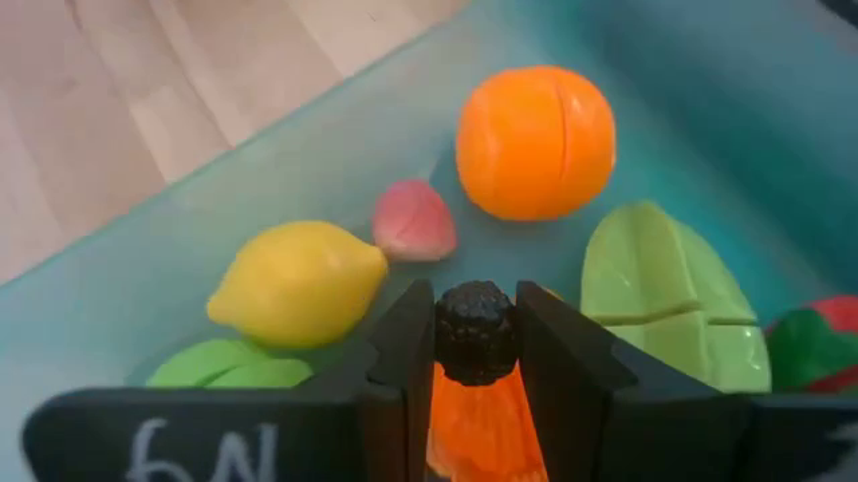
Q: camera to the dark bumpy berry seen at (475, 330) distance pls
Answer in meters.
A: 0.095m.
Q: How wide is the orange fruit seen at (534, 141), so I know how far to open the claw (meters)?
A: 0.051m.
